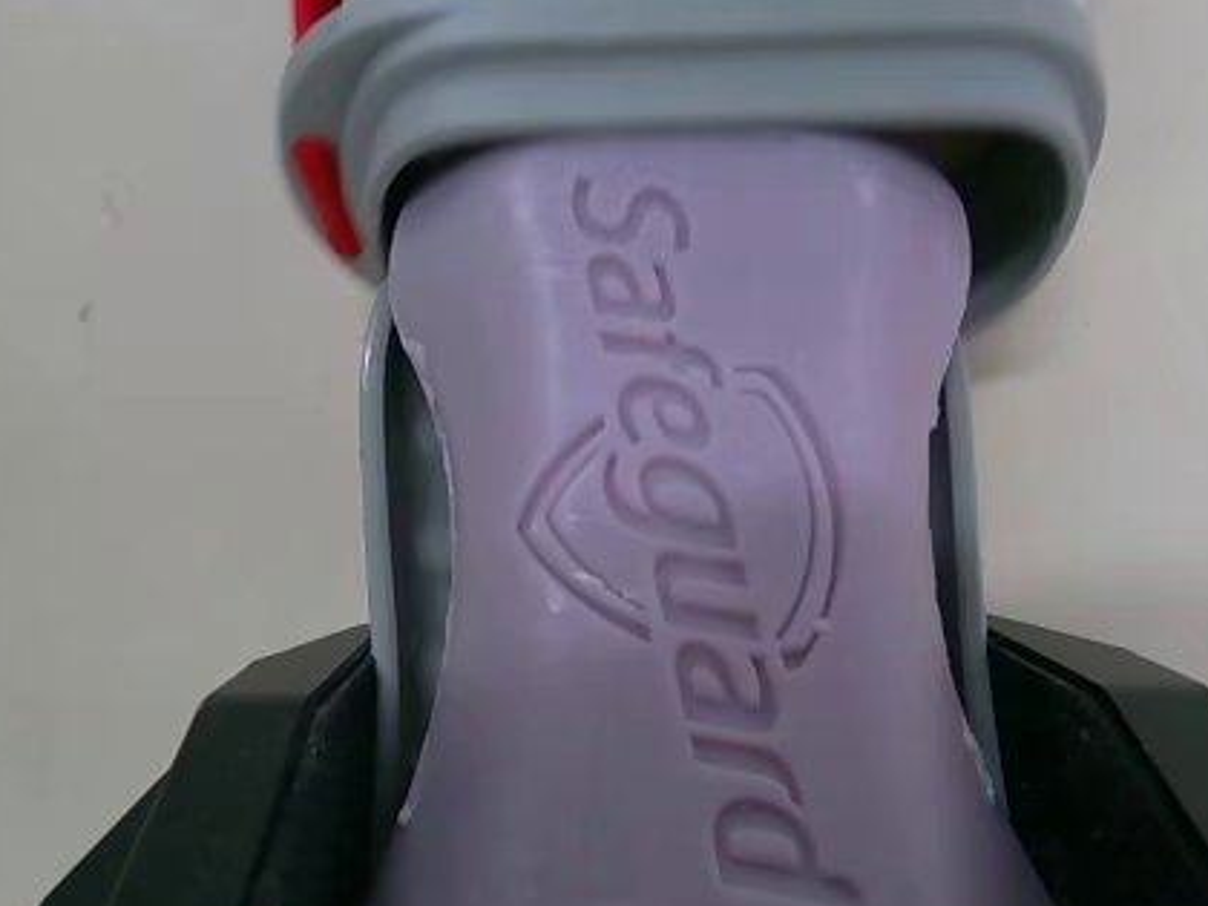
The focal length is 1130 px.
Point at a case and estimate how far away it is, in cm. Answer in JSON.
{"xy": [708, 30], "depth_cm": 7.8}
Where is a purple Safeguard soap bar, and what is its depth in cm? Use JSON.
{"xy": [708, 864], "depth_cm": 6.7}
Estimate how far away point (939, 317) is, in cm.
7.8
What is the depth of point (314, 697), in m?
0.078
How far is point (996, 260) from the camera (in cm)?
8.8
